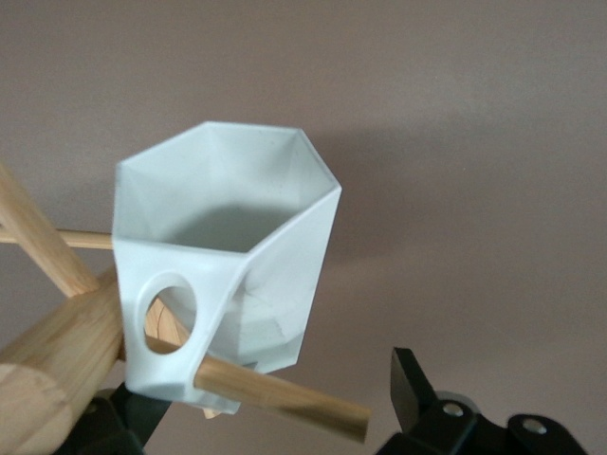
What's the 3D distance the surface at (488, 156) to the surface at (266, 273)? Roughly is fine.
14in
What's the depth to the surface at (324, 268)? Roughly is fine.
15in
Which has the larger distance to the camera, the surface at (266, 273) or the surface at (358, 420)?
the surface at (266, 273)
